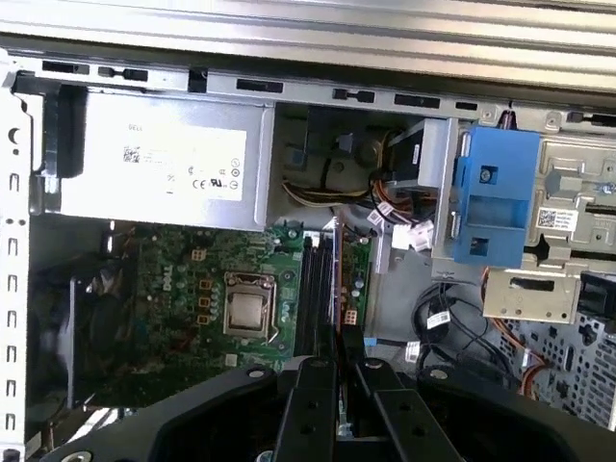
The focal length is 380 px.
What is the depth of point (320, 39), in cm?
21.0
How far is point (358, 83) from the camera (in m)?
0.218
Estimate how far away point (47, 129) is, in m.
0.220
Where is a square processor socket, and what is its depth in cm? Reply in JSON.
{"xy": [248, 293], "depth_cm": 38.4}
